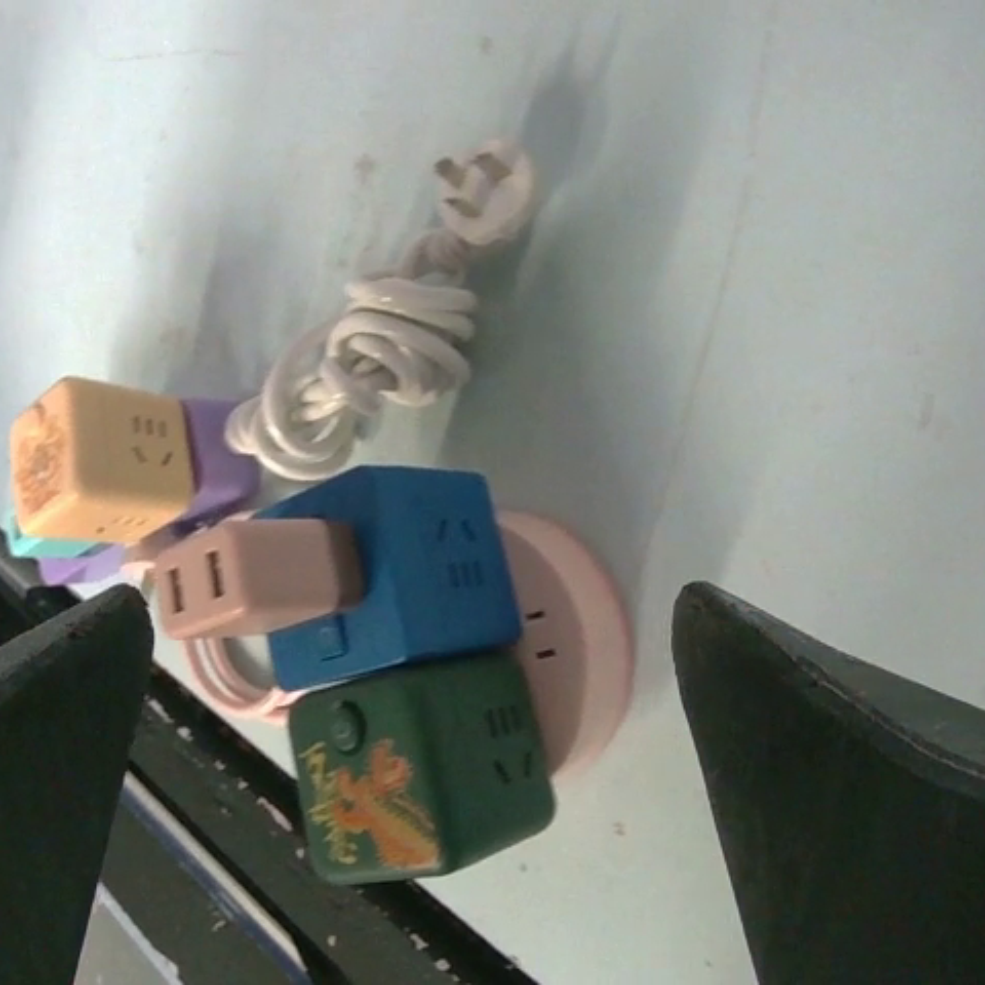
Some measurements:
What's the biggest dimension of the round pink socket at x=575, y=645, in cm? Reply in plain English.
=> At its longest, the round pink socket at x=575, y=645 measures roughly 8.1 centimeters.
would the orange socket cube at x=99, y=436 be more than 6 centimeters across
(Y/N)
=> Y
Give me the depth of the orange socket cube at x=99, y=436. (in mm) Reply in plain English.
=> In this image, the depth of the orange socket cube at x=99, y=436 is roughly 365 millimeters.
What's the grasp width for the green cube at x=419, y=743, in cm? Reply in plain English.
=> The green cube at x=419, y=743 has a width of 7.5 centimeters.
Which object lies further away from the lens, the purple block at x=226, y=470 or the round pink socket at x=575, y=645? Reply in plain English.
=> Seen from the camera, of the purple block at x=226, y=470 and the round pink socket at x=575, y=645 the further one is the purple block.
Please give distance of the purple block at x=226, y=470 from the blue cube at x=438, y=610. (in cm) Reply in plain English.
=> Measured in 3D, the distance from the purple block at x=226, y=470 to the blue cube at x=438, y=610 is 17.9 centimeters.
